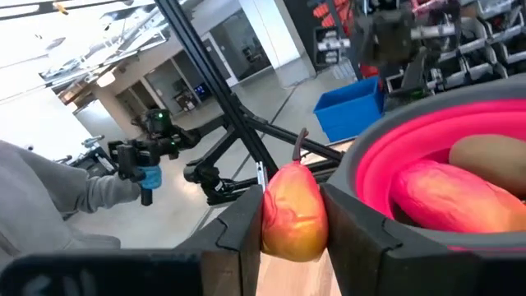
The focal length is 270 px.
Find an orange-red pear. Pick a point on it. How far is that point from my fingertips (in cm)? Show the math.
Where the fingertips would meet: at (289, 194), depth ≈ 10.9 cm
Orange-red pear: at (293, 209), depth ≈ 8.6 cm
Forward = object depth − fingertip depth = 8.6 − 10.9 = -2.3 cm
Right of the fingertips ≈ -0.1 cm
Down from the fingertips ≈ 0.1 cm
Straight-line distance = √(forward² + right² + down²) = √((-2.3)² + (-0.1)² + 0.1²) = 2.3 cm
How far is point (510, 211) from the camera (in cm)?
17.2
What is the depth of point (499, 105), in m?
0.24
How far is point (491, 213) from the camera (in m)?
0.18
